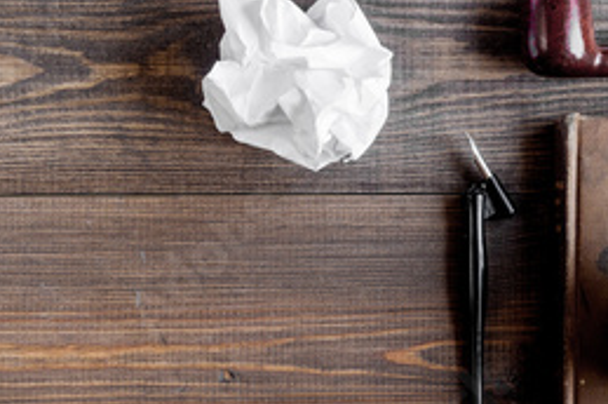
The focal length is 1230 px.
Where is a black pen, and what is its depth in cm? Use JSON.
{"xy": [477, 301], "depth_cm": 63.1}
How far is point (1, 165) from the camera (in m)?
0.643
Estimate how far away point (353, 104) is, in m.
0.609
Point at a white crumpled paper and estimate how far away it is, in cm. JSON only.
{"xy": [299, 76], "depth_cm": 60.3}
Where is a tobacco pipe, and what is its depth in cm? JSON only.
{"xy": [590, 59], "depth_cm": 62.4}
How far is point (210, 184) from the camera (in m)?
0.643
